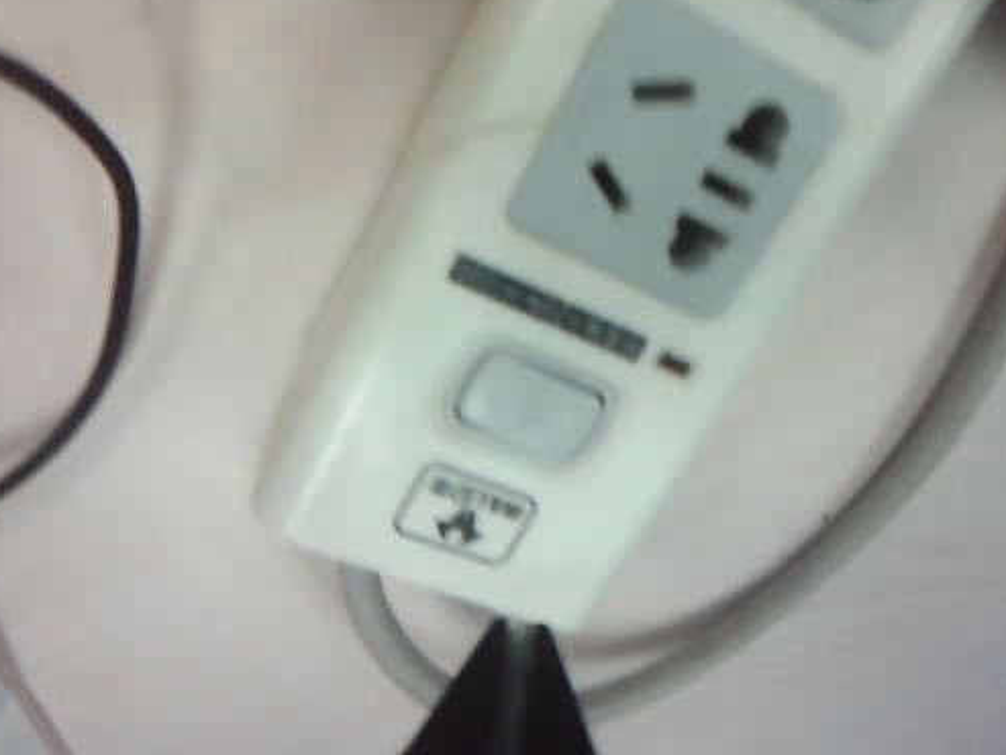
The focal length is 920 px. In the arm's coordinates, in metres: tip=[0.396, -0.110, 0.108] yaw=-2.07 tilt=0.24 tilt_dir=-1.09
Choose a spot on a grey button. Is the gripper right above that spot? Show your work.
Grey button: at (517, 403)
Where the gripper would land: (508, 451)
Offset right in the image ≈ 0.001 m
Offset up in the image ≈ 0.009 m
Image right, in the arm's axes = (cos(yaw), sin(yaw)) = (cos(-2.07), sin(-2.07)) = (-0.479, -0.878)
Image up, in the arm's axes = (-sin(yaw), cos(yaw)) = (0.878, -0.479)
Move = offset right × image right + offset up × image up = 0.001 × (-0.479, -0.878) + 0.009 × (0.878, -0.479) = (0.007, -0.005) m
Goal = tip + move = (0.396, -0.110) + (0.007, -0.005) = (0.403, -0.115) m
Distance to move = √(0.007² + (-0.005)²) = 0.009 m
Lined up (within 0.02 m)? 0.009 < 0.02, so yes
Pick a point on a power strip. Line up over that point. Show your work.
Power strip: at (725, 9)
Where the gripper would land: (508, 451)
Offset right in the image ≈ 0.027 m
Offset up in the image ≈ 0.061 m
Image right, in the arm's axes = (cos(yaw), sin(yaw)) = (cos(-2.07), sin(-2.07)) = (-0.479, -0.878)
Image up, in the arm's axes = (-sin(yaw), cos(yaw)) = (0.878, -0.479)
Move = offset right × image right + offset up × image up = 0.027 × (-0.479, -0.878) + 0.061 × (0.878, -0.479) = (0.041, -0.053) m
Goal = tip + move = (0.396, -0.110) + (0.041, -0.053) = (0.437, -0.163) m
Distance to move = √(0.041² + (-0.053)²) = 0.067 m
Lined up before moving (within 0.02 m)? 0.067 ≥ 0.02, so no
